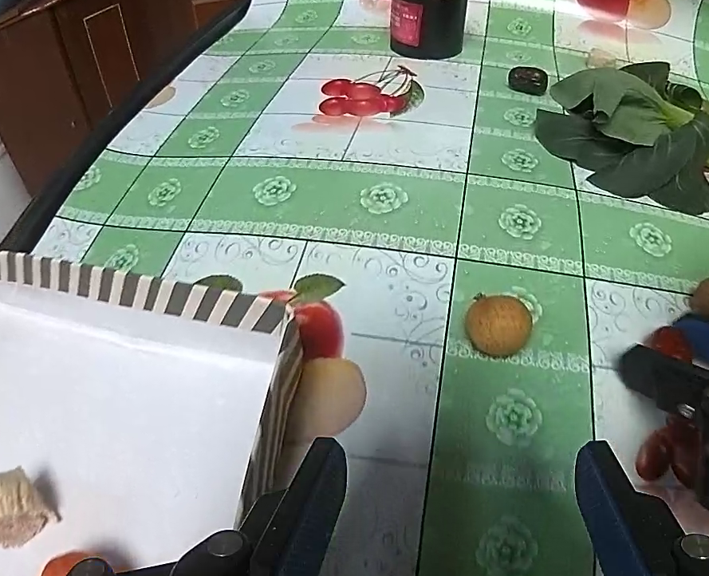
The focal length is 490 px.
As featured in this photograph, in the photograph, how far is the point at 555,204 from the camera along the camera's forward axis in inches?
9.19

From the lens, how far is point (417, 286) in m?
0.207

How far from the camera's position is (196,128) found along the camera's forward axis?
1.005 ft

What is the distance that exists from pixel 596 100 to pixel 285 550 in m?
0.274

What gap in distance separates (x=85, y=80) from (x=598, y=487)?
1442 mm

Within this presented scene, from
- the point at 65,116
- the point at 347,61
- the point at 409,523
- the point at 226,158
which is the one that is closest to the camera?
the point at 409,523

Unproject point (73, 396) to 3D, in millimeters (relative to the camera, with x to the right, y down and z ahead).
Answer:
(-120, 41, 179)

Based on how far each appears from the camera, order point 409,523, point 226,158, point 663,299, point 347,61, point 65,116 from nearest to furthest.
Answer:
point 409,523 < point 663,299 < point 226,158 < point 347,61 < point 65,116

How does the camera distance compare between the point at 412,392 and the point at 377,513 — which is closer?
the point at 377,513

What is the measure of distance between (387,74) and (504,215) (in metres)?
0.164

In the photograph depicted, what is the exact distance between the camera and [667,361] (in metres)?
0.142

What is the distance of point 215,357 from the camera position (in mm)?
186

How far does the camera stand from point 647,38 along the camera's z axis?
35.0 cm

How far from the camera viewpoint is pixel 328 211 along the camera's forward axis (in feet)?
0.788

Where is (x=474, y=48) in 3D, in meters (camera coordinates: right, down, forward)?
(0.088, -0.198, 0.361)

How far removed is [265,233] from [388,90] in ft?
0.485

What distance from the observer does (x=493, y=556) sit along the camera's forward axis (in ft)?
0.447

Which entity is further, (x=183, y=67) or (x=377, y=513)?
(x=183, y=67)

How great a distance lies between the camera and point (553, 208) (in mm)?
232

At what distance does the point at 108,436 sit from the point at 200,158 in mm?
175

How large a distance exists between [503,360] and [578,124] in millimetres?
167

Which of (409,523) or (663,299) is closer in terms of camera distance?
(409,523)

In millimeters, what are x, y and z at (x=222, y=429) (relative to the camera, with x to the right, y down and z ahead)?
(-50, 50, 170)
